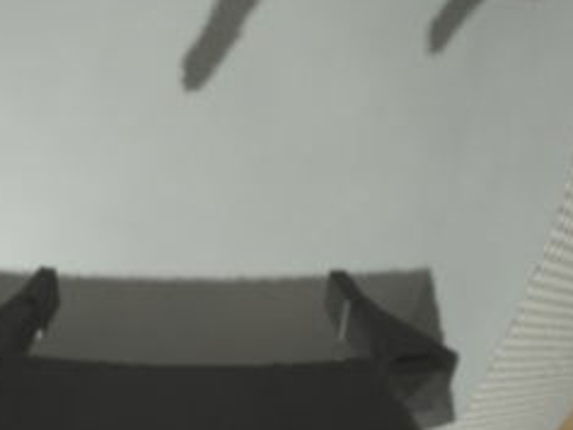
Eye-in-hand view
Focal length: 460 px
what is the distance from camera to the spot at <513, 134> minus the distance to the bin @ <146, 61>
Tell me briefly. -> Something like 4.7 cm.
Which is the more faraway one, the spot at <351, 146> or the spot at <139, 35>? Answer in a sentence. -> The spot at <351, 146> is the more distant one.
please estimate depth for the spot at <122, 1>
Answer in a sentence. -> It's 15.3 cm away.
Judge whether the spot at <105, 167> lies more than 9 cm away from the camera. Yes or no? -> yes
